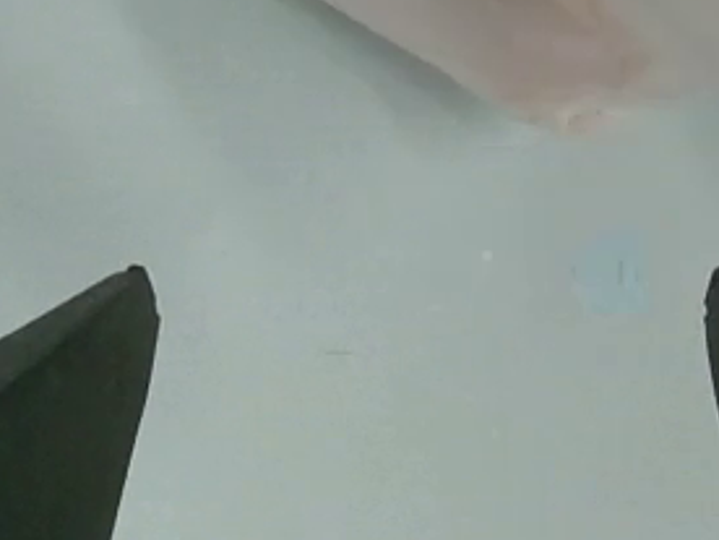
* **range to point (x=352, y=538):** 0.363 m
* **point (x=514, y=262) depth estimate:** 0.388 m
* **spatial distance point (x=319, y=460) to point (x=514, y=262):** 0.104 m
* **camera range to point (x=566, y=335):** 0.398 m
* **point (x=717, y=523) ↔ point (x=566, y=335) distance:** 0.113 m
